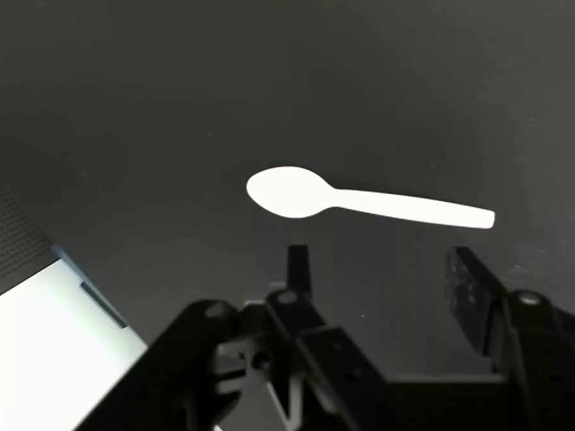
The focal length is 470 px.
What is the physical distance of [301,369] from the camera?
96mm

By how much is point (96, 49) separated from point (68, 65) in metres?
0.03

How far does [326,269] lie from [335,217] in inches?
1.57

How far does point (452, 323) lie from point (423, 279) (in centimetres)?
3.6

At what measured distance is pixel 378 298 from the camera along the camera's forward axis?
31.4 cm

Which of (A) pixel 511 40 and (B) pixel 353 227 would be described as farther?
(B) pixel 353 227

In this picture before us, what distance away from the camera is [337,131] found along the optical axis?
278 millimetres

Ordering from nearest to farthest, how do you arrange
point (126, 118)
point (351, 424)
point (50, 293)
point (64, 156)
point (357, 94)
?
point (351, 424), point (357, 94), point (126, 118), point (64, 156), point (50, 293)

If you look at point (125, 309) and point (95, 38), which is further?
point (125, 309)

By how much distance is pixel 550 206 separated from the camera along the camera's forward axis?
25.1cm

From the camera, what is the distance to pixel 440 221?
277mm

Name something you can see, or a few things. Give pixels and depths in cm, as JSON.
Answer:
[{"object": "whole spoon", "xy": [414, 207], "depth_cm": 27.9}]

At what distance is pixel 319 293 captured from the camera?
32.9 cm

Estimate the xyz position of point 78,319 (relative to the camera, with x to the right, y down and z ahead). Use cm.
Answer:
(-36.2, 18.1, 82.0)

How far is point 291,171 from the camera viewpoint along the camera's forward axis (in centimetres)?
29.9

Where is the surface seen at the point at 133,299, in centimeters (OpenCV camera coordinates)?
(-13.0, 7.1, 40.2)

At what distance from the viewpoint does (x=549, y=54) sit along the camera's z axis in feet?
0.74

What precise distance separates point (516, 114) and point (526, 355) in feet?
0.59
